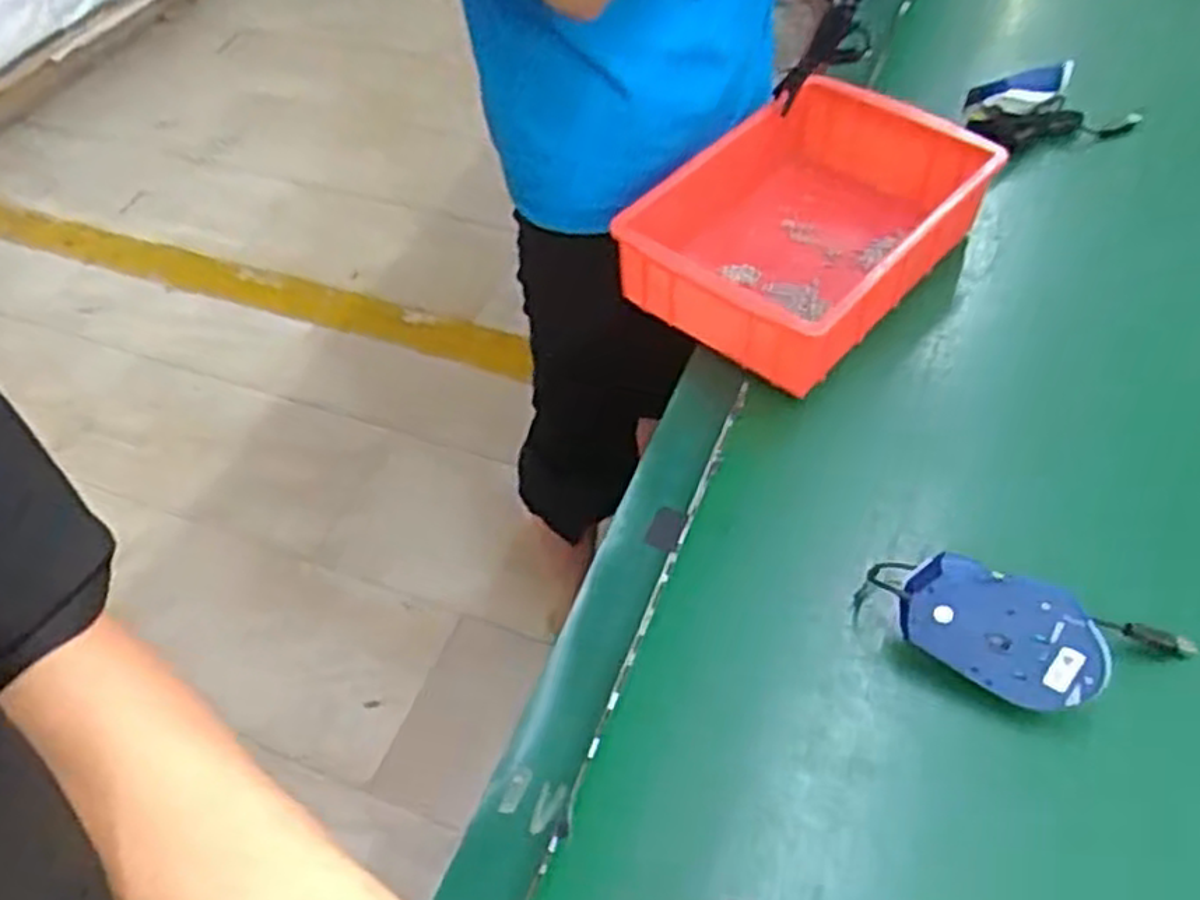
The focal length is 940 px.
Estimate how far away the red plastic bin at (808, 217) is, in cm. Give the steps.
Opposite edges: (910, 103), (684, 334)
Real span ≈ 27.4 cm
Span in the image = √((910 - 684)² + (334 - 103)²) = 323 px
Distance = focal length × real span / span in the image = 940 × 27.4 / 323 = 79.7 cm
